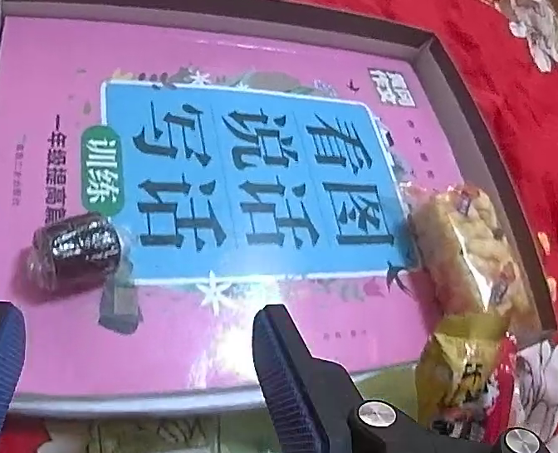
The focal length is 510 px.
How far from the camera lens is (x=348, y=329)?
241mm

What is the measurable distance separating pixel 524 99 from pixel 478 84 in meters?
0.068

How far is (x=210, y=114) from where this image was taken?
0.876 feet

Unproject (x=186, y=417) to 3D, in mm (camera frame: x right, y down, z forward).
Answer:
(-32, 72, 182)

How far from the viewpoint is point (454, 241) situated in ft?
0.837

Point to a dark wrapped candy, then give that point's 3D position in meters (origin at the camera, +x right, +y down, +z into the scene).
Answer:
[78,252], at (-0.074, 0.010, 0.180)

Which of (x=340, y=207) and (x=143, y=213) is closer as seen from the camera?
(x=143, y=213)

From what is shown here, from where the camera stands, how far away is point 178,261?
0.727 ft

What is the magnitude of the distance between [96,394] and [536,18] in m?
0.558

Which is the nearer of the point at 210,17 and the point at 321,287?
the point at 321,287

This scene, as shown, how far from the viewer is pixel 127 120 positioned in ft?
0.806

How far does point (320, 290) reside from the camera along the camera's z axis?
24.4 centimetres

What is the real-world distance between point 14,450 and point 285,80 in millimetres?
246

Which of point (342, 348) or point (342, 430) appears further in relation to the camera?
point (342, 348)

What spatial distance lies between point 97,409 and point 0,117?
15.0 centimetres

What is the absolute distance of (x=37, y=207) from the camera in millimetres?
205

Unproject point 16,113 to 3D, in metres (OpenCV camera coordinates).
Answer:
(-0.126, -0.055, 0.220)

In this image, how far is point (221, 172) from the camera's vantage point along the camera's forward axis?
0.252m
